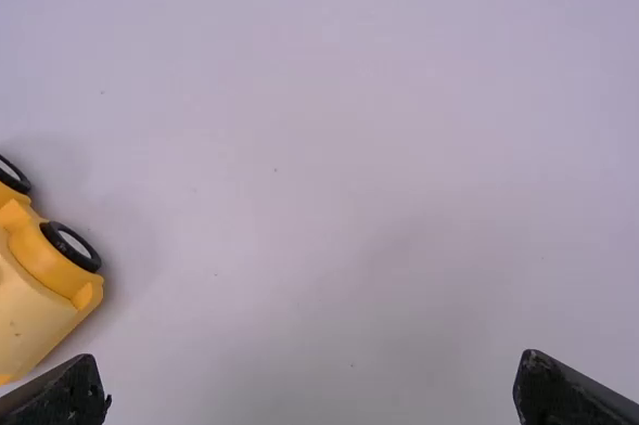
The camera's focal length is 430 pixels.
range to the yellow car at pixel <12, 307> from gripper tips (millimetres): 109
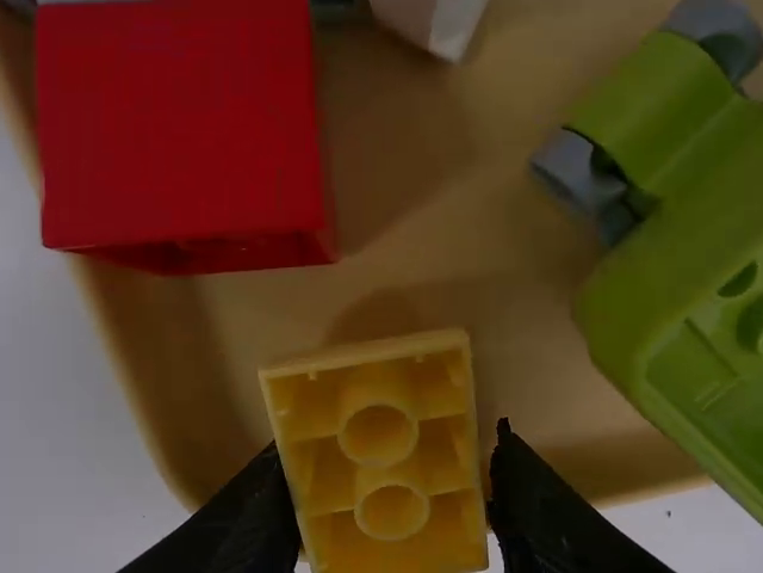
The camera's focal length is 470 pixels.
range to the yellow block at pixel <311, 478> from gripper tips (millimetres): 21
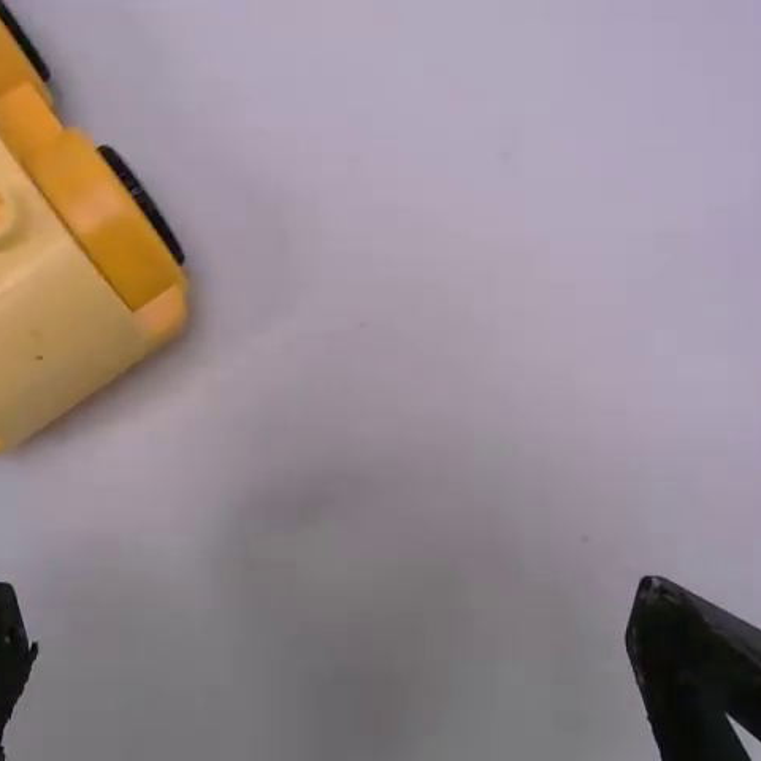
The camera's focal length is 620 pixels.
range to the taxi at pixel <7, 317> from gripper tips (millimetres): 68
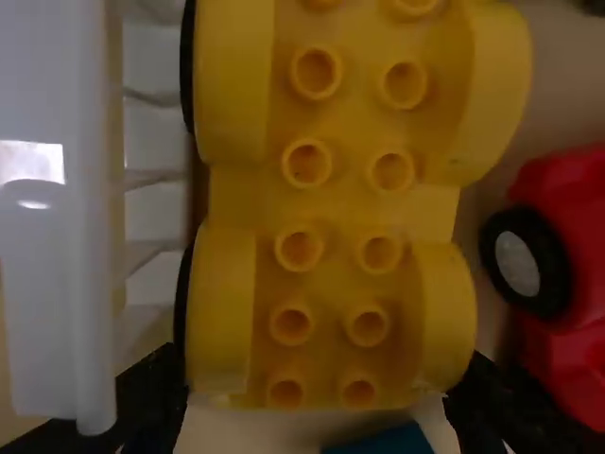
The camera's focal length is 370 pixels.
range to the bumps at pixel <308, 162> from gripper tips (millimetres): 54
